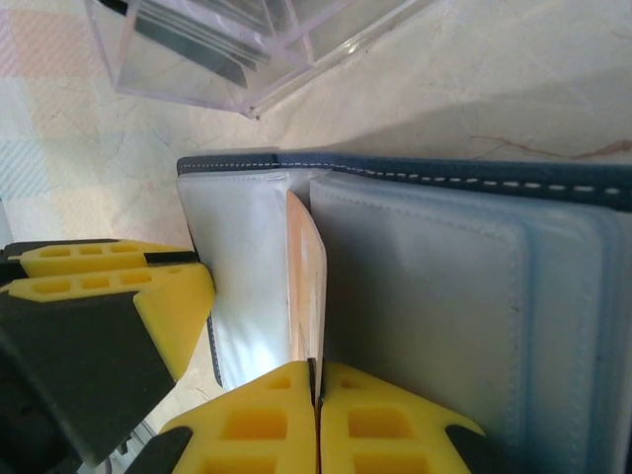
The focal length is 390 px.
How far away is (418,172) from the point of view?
0.083 m

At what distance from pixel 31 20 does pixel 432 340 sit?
30.2 centimetres

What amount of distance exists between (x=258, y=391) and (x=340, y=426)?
0.75 inches

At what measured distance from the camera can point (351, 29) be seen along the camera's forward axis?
0.088 metres

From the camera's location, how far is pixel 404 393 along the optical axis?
2.87 inches

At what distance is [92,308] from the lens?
0.108 meters

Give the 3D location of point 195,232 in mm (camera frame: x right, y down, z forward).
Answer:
(-46, -2, 155)

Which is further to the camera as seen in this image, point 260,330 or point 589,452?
point 260,330

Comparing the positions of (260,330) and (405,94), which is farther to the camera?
(260,330)

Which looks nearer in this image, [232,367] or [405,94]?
[405,94]

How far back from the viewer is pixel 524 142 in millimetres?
69

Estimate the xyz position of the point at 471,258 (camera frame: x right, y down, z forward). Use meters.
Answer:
(0.029, 0.004, 0.069)

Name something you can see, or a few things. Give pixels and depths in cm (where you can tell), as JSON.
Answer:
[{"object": "orange credit card", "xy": [307, 281]}, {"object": "card holder", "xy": [444, 177], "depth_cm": 7.9}]

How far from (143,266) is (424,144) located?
116 millimetres

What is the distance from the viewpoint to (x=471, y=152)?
0.076m

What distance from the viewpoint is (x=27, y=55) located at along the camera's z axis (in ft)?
0.883

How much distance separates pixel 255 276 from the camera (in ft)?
0.440

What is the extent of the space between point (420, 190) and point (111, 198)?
0.674ft
